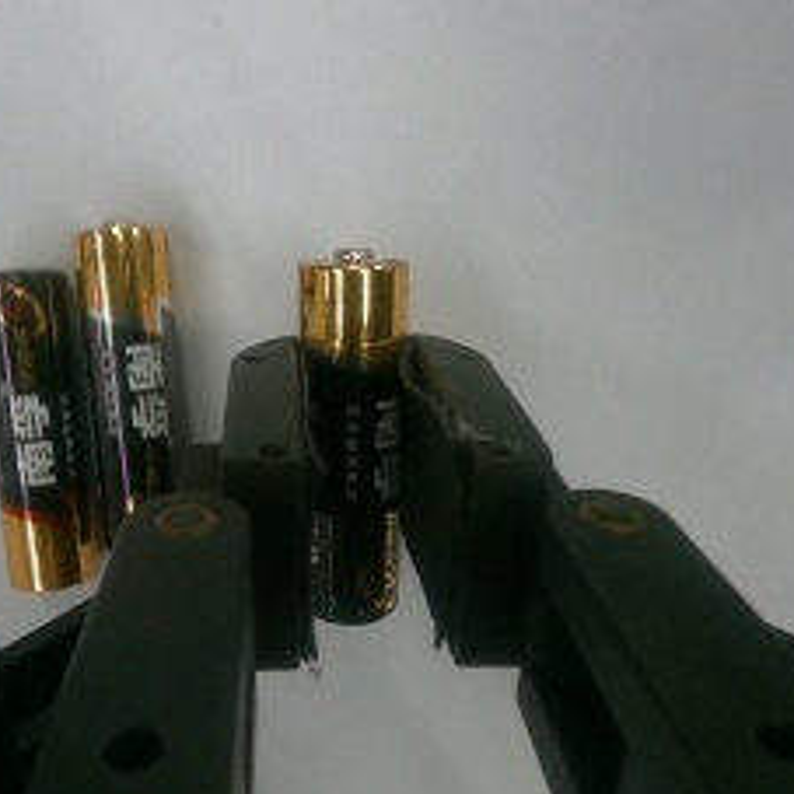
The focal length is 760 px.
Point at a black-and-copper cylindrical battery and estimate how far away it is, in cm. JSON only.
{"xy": [26, 309], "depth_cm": 11.1}
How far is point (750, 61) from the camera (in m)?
0.112
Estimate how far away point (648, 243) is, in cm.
11.7
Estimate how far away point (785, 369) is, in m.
0.119
